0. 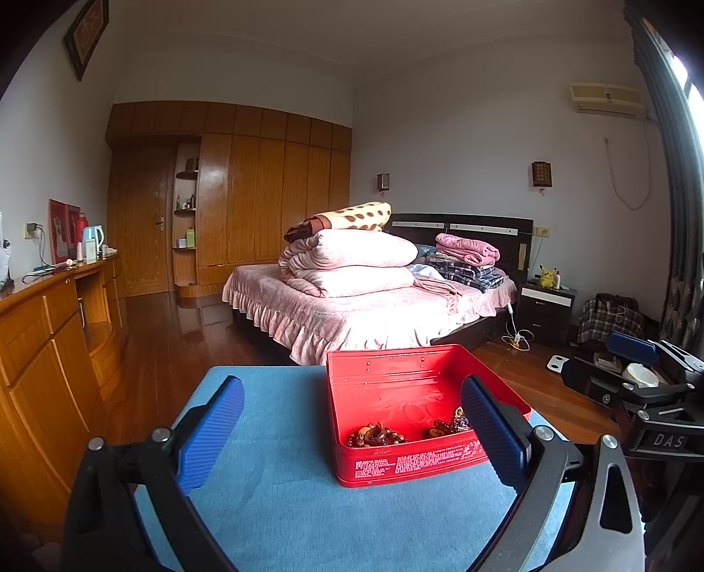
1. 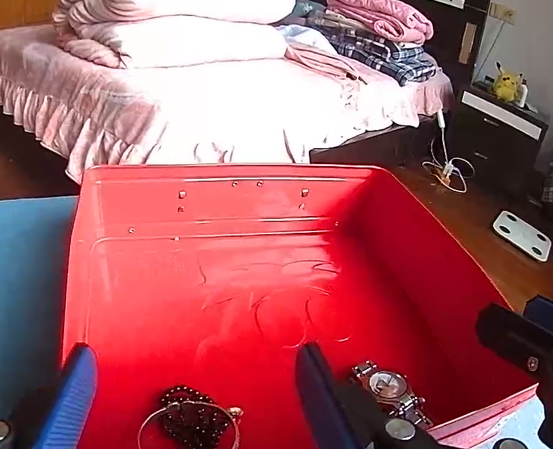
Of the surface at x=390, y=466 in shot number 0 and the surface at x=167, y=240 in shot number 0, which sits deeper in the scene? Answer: the surface at x=167, y=240 in shot number 0
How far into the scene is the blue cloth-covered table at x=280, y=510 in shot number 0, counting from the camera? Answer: 0.21 meters
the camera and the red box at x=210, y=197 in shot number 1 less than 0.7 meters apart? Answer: yes
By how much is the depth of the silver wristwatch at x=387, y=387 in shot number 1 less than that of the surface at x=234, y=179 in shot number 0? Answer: 2.73 meters
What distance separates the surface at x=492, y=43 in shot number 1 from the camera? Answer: 2.00 meters
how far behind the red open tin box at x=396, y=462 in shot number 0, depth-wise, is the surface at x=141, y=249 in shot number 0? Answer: 2.55 meters
